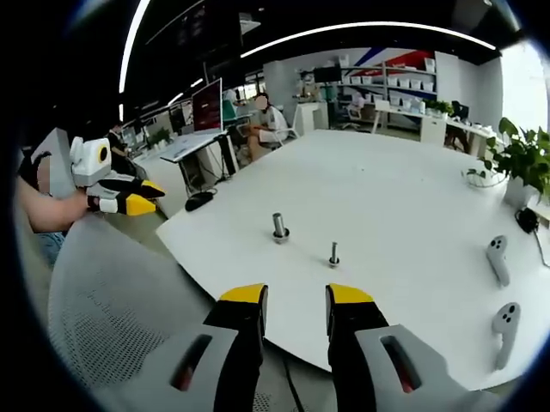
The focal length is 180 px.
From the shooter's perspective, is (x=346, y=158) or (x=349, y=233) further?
(x=346, y=158)

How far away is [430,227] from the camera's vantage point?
342 millimetres

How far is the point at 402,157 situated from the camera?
2.263 ft

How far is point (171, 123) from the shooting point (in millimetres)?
4123

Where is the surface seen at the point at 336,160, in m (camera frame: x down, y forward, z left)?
(-0.190, 0.725, -0.195)

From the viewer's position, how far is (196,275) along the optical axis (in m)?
0.337

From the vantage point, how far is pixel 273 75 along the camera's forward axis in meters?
4.646

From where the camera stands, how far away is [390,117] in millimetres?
3920

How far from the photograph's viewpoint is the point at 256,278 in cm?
32.1

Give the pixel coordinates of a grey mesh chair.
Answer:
(112, 292)

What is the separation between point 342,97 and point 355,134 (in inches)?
169.72

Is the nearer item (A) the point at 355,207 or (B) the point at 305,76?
(A) the point at 355,207

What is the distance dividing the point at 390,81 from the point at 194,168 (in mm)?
5062

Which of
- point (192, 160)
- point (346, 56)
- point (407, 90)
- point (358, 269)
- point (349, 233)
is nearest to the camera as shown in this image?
point (358, 269)

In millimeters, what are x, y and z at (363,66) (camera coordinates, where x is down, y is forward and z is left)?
(-3947, 3711, -2105)

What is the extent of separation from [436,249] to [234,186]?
660 millimetres

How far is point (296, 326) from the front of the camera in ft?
0.771

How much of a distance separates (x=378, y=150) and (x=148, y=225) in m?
2.788
